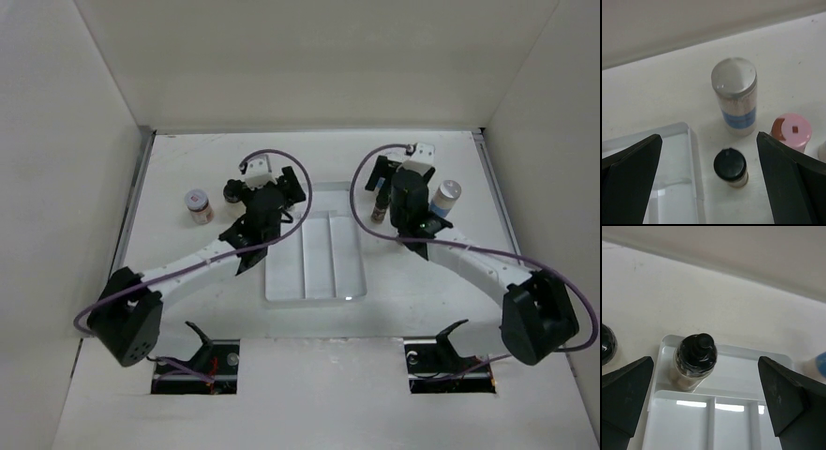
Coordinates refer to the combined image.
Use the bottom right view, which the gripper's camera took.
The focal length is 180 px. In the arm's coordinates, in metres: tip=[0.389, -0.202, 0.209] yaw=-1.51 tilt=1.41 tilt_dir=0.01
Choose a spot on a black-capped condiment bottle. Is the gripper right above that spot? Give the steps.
Black-capped condiment bottle: at (694, 361)
Going straight down, the gripper lands at: (674, 404)
Gap right in the picture: about 0.009 m
Gap up in the picture: about 0.036 m
Picture right, in the arm's axes = (cos(yaw), sin(yaw)) = (cos(-1.51), sin(-1.51)) = (0.061, -0.998)
Picture up, in the arm's axes = (-sin(yaw), cos(yaw)) = (0.998, 0.061)
Move = gap right * picture right + gap up * picture up = 0.009 * (0.061, -0.998) + 0.036 * (0.998, 0.061) = (0.036, -0.007) m
New position = tip + move = (0.389, -0.202) + (0.036, -0.007) = (0.425, -0.209) m
Length of the move = sqrt(0.036^2 + (-0.007)^2) = 0.037 m
Lined up (within 0.02 m)? 0.037 >= 0.02, so no
